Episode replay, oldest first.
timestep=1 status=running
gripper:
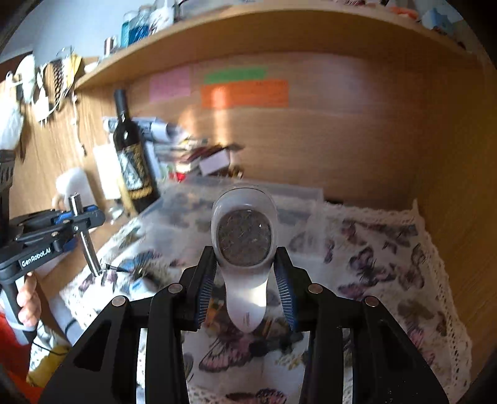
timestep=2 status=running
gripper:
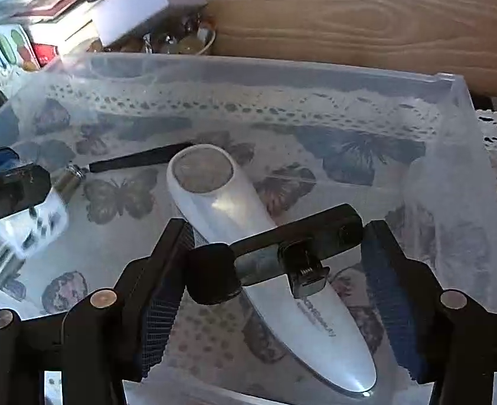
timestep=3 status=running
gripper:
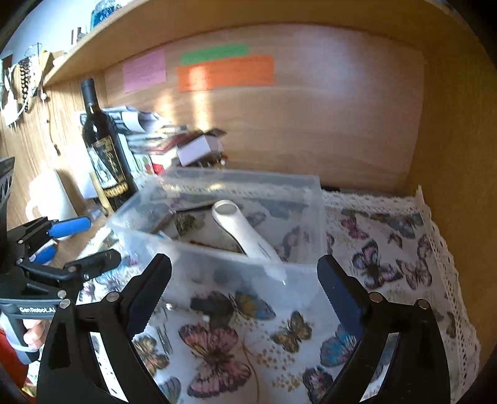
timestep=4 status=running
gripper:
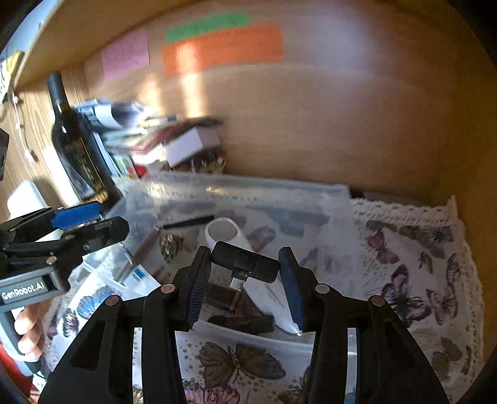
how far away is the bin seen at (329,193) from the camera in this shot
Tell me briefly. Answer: Roughly 7.5 inches from the viewpoint.
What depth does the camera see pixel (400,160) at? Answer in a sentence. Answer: I'd say 9.6 inches.
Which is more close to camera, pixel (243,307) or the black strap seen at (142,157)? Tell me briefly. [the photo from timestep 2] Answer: Should be pixel (243,307).
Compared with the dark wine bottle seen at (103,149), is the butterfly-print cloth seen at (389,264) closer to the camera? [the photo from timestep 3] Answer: yes
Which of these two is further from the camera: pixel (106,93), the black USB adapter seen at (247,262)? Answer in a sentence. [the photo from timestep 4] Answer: It's pixel (106,93).
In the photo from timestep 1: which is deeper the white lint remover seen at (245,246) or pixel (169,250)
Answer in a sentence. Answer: My answer is pixel (169,250).
